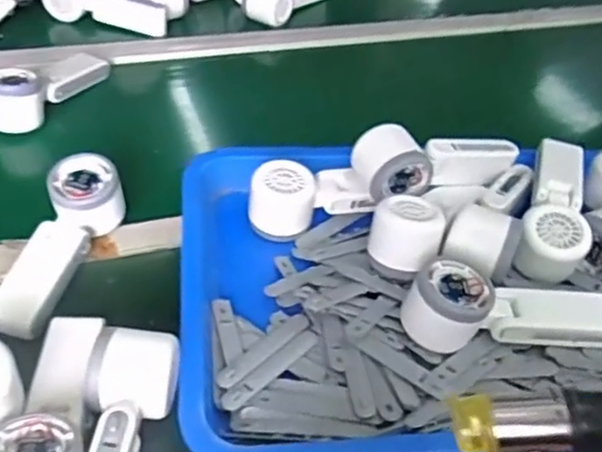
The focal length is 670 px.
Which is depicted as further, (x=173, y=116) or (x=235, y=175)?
(x=173, y=116)

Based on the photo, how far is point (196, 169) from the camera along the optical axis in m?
0.609

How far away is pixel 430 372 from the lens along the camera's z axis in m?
0.490

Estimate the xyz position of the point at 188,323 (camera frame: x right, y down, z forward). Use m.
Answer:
(-0.083, 0.072, 0.488)

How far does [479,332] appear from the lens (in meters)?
0.528

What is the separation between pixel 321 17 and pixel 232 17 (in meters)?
0.140

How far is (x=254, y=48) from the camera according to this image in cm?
95.1

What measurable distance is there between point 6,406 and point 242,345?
6.85 inches

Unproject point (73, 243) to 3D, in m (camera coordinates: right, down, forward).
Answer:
(-0.193, 0.015, 0.558)

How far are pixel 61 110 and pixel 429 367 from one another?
0.510m

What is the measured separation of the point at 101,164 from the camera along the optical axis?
0.580 meters

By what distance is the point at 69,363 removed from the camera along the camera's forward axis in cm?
46.6

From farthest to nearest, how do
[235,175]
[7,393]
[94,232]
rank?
[235,175] > [94,232] > [7,393]

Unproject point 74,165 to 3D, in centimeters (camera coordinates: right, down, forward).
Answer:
(-19.8, -5.2, 57.7)

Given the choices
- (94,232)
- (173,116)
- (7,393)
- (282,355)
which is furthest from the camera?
(173,116)

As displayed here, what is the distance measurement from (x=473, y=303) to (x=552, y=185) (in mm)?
188

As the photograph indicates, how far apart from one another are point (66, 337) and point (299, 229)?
0.228 meters

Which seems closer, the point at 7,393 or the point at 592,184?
the point at 7,393

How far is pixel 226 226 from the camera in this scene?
23.90 inches

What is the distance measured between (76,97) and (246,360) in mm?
439

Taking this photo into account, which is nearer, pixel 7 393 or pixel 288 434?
pixel 7 393

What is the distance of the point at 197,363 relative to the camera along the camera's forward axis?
461 mm

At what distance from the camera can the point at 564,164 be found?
0.641 meters
